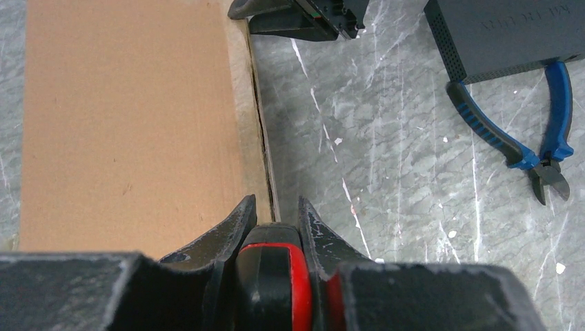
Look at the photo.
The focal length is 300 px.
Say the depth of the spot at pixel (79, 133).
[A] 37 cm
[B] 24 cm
[B]
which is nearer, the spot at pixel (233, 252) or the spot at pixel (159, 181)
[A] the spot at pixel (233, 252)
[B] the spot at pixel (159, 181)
[A]
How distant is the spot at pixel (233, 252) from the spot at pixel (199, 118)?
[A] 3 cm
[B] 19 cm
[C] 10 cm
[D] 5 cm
[B]
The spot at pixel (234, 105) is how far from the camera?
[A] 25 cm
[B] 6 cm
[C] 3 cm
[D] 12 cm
[A]
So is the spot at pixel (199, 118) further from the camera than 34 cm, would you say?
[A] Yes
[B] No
[B]
